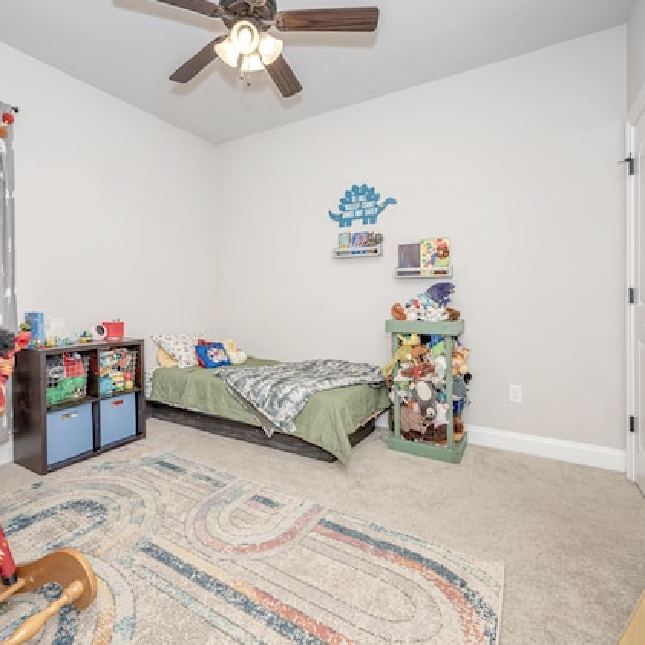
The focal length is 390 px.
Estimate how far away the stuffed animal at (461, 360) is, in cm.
261.1
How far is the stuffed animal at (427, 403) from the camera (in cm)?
259.0
